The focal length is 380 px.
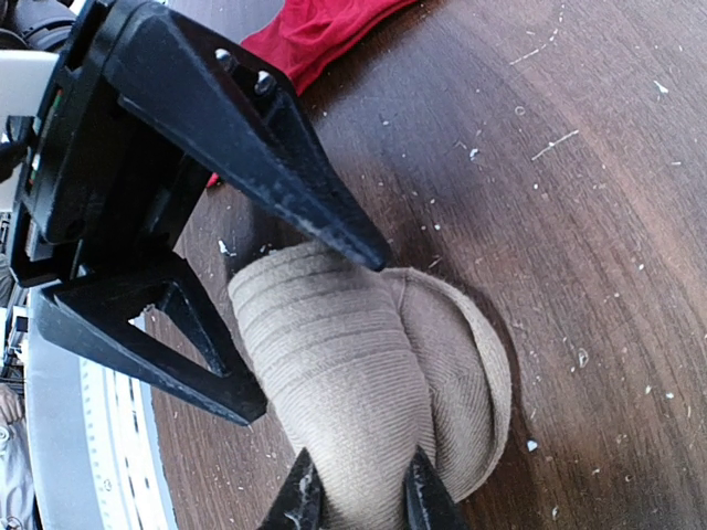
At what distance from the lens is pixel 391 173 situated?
131 mm

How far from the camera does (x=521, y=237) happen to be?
10.2 centimetres

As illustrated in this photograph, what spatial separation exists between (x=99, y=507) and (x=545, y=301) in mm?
366

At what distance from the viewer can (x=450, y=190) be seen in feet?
0.385

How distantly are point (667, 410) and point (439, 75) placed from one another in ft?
0.437

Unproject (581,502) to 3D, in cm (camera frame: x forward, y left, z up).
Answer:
(7.6, -6.1, -6.6)

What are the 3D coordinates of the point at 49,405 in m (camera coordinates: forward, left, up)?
(0.331, 0.382, -0.177)

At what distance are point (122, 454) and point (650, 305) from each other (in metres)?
0.307

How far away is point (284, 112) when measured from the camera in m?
0.106

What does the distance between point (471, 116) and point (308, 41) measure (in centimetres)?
8.4

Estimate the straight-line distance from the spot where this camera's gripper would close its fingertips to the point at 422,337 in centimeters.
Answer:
3.9

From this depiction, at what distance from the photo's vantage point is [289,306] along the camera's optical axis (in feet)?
0.284

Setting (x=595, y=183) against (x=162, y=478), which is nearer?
(x=595, y=183)

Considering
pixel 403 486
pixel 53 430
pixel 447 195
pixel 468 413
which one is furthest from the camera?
pixel 53 430

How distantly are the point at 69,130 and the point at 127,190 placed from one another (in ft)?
0.111

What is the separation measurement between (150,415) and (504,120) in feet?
0.781

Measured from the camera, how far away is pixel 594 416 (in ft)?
0.265

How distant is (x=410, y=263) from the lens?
0.120m

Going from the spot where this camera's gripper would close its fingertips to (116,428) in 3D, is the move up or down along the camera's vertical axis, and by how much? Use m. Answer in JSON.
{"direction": "down", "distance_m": 0.067}

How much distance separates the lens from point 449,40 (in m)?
0.128

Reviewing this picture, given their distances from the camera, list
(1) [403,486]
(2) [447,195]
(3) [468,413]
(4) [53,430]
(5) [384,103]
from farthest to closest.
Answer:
(4) [53,430]
(5) [384,103]
(2) [447,195]
(3) [468,413]
(1) [403,486]

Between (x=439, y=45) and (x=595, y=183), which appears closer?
(x=595, y=183)

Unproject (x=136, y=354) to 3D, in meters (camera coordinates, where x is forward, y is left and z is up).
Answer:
(0.089, 0.061, -0.025)

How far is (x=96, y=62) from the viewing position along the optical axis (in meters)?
0.063

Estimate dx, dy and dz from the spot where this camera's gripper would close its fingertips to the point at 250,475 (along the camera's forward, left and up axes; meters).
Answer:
(0.049, 0.049, -0.038)

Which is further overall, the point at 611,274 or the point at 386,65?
the point at 386,65

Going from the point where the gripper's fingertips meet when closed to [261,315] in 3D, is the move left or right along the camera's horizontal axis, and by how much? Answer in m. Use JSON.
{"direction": "left", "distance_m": 0.025}
